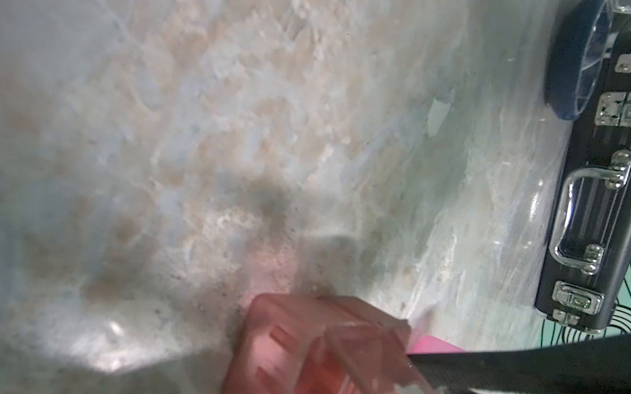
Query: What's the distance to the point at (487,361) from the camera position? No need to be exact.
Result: 0.13 m
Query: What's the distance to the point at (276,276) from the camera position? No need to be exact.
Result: 0.11 m
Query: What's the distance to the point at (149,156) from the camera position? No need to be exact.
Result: 0.07 m
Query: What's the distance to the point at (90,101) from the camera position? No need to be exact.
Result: 0.06 m
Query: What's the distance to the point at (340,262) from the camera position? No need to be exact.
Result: 0.13 m
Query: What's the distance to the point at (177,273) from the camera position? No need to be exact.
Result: 0.08 m
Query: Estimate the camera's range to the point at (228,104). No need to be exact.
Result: 0.08 m
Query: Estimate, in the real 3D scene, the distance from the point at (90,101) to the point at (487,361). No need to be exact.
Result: 0.13 m
